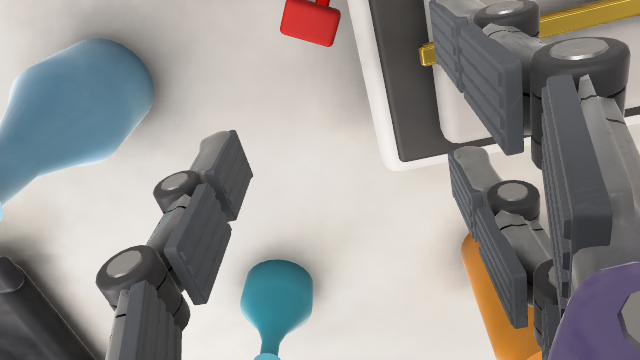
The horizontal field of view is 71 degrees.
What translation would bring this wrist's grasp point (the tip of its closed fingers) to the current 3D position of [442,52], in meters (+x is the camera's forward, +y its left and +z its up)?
(-0.015, -0.029, 0.029)

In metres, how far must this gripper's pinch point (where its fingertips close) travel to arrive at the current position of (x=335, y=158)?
0.230

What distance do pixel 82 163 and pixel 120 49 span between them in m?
0.091

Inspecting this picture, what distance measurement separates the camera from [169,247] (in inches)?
4.26

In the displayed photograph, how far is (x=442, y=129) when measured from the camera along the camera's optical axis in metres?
0.238

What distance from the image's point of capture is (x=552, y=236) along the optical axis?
0.212 ft

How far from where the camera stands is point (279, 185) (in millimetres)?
392

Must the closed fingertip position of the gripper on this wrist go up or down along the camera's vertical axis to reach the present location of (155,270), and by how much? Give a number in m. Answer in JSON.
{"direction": "down", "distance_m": 0.029}

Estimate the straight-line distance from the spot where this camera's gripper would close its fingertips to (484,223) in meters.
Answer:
0.049

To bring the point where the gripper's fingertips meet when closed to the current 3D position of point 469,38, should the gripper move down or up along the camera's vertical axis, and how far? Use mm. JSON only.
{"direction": "up", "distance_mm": 24}

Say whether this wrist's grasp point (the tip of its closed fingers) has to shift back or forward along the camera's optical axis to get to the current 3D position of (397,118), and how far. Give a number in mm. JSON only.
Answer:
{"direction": "forward", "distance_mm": 102}

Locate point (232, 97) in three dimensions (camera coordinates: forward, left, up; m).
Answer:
(0.350, 0.069, 0.065)

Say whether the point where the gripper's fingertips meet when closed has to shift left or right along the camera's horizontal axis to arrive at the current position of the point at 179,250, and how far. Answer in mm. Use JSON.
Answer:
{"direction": "left", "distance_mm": 41}

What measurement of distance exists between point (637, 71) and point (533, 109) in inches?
6.86

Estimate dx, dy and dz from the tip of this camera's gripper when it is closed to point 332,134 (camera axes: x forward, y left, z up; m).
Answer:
(0.218, -0.003, 0.029)

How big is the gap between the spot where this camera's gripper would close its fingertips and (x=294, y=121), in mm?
218

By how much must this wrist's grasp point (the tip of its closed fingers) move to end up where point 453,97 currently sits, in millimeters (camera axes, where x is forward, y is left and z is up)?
(74, -59, 33)

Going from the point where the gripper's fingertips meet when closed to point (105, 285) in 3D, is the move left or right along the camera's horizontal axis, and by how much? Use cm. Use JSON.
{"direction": "left", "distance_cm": 5.5}

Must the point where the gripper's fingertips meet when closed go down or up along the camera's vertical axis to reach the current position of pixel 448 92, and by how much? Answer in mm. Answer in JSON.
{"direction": "up", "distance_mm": 35}

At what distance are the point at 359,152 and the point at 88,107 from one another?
0.202m
